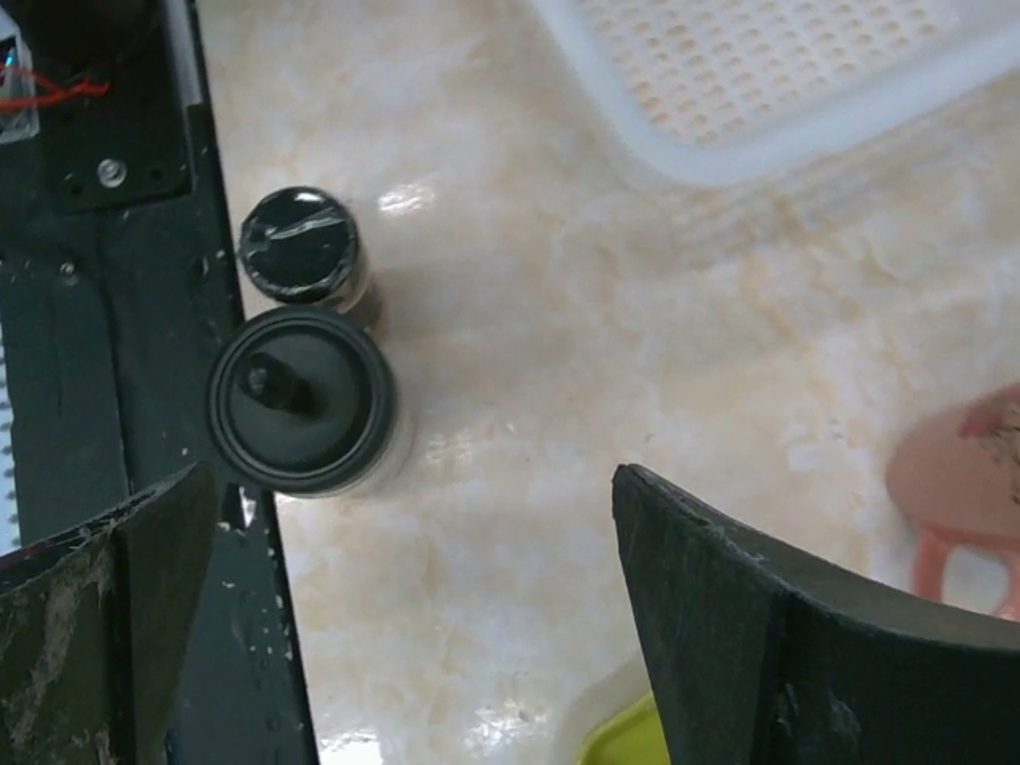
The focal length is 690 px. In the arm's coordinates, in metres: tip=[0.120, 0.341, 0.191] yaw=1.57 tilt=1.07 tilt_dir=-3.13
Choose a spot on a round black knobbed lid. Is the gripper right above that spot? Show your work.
Round black knobbed lid: pixel (330, 445)
Where the gripper would land: (425, 508)
Offset right in the image ≈ -0.029 m
Offset up in the image ≈ 0.016 m
Image right, in the arm's axes = (cos(yaw), sin(yaw)) = (cos(1.57), sin(1.57)) = (0.001, 1.000)
Image up, in the arm's axes = (-sin(yaw), cos(yaw)) = (-1.000, 0.001)
Move = offset right × image right + offset up × image up = -0.029 × (0.001, 1.000) + 0.016 × (-1.000, 0.001) = (-0.016, -0.029) m
Target = tip + move = (0.120, 0.341) + (-0.016, -0.029) = (0.104, 0.312) m
Length of the move = √((-0.016)² + (-0.029)²) = 0.033 m
Lined up (within 0.02 m)? 0.033 ≥ 0.02, so no
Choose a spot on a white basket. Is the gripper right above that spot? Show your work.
White basket: pixel (738, 86)
Where the gripper would land: (425, 508)
Offset right in the image ≈ 0.155 m
Offset up in the image ≈ 0.207 m
Image right, in the arm's axes = (cos(yaw), sin(yaw)) = (cos(1.57), sin(1.57)) = (0.001, 1.000)
Image up, in the arm's axes = (-sin(yaw), cos(yaw)) = (-1.000, 0.001)
Move = offset right × image right + offset up × image up = 0.155 × (0.001, 1.000) + 0.207 × (-1.000, 0.001) = (-0.207, 0.155) m
Target = tip + move = (0.120, 0.341) + (-0.207, 0.155) = (-0.087, 0.496) m
Length of the move = √((-0.207)² + 0.155²) = 0.259 m
Lined up (within 0.02 m)? 0.259 ≥ 0.02, so no
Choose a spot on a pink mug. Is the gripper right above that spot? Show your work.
Pink mug: pixel (996, 470)
Where the gripper would land: (425, 508)
Offset right in the image ≈ 0.197 m
Offset up in the image ≈ 0.010 m
Image right, in the arm's axes = (cos(yaw), sin(yaw)) = (cos(1.57), sin(1.57)) = (0.001, 1.000)
Image up, in the arm's axes = (-sin(yaw), cos(yaw)) = (-1.000, 0.001)
Move = offset right × image right + offset up × image up = 0.197 × (0.001, 1.000) + 0.010 × (-1.000, 0.001) = (-0.010, 0.197) m
Target = tip + move = (0.120, 0.341) + (-0.010, 0.197) = (0.110, 0.538) m
Length of the move = √((-0.010)² + 0.197²) = 0.197 m
Lined up (within 0.02 m)? 0.197 ≥ 0.02, so no
